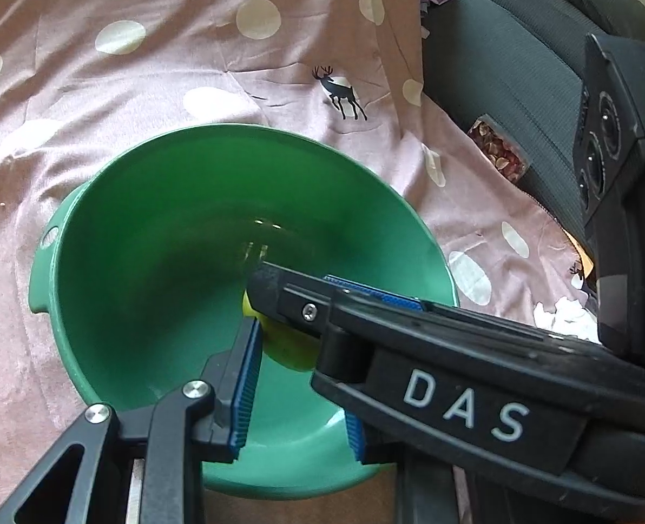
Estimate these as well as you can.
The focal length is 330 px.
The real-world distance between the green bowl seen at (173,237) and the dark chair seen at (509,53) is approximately 709 mm.
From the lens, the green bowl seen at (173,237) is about 201 mm away.
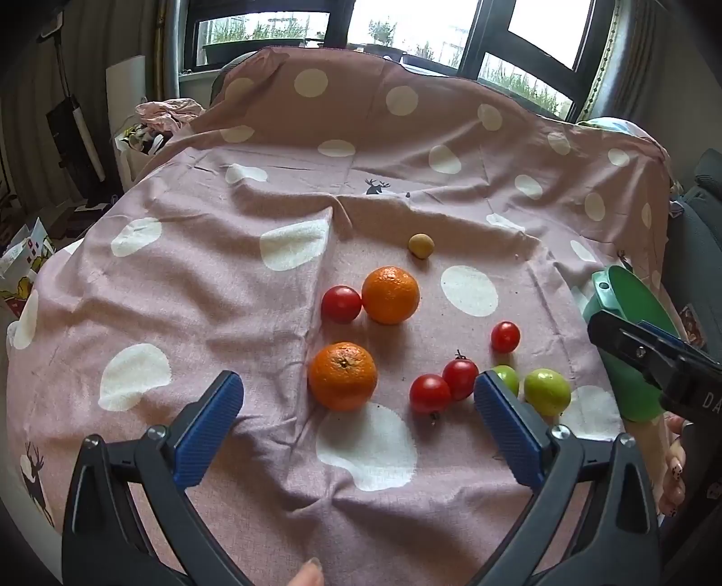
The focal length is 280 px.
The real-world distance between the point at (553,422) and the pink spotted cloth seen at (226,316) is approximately 283 mm.
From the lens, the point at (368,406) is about 176 mm away.
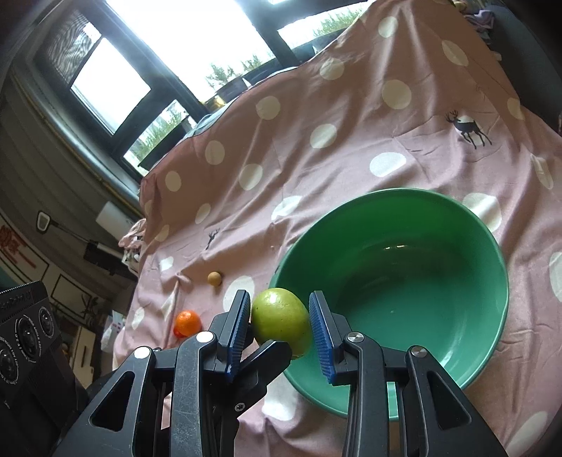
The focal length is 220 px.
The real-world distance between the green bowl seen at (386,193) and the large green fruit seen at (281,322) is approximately 165 mm.
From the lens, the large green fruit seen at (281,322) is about 105 mm away.
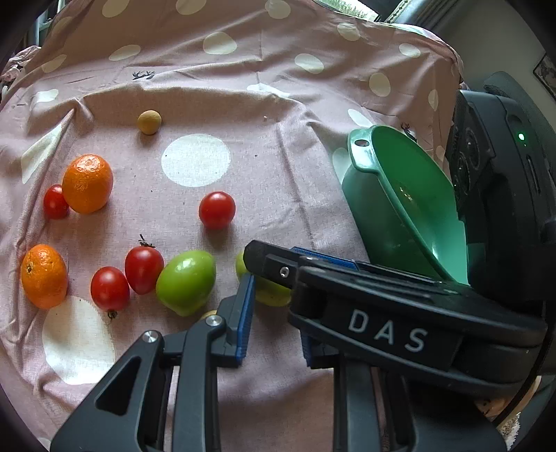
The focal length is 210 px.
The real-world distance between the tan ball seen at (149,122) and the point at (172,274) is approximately 158 mm.
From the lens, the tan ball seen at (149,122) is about 163 mm away.
